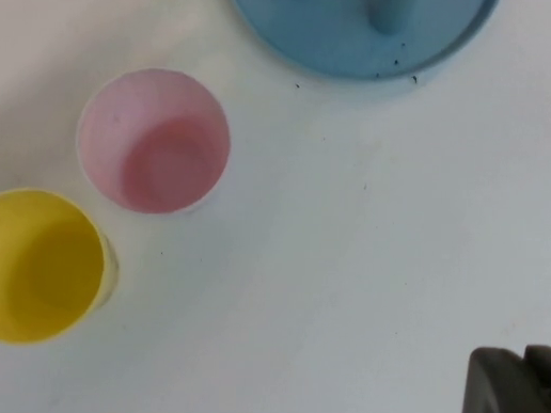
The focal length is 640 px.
Is the camera more than 170 mm away from the spot at pixel (292, 318)? Answer: yes
Along the viewing direction, how far away is the spot at pixel (174, 181)? Report lengths in millimetres. Reply in plain English. Answer: The spot at pixel (174, 181) sits 412 mm from the camera.
Quick sanity check: the spot at pixel (318, 113) more than 300 mm out from the camera? Answer: yes
How far into the scene is the spot at pixel (106, 401), counting from the camera? Report lengths in millimetres. Reply in plain English. Answer: The z-distance from the camera to the spot at pixel (106, 401) is 392 mm.
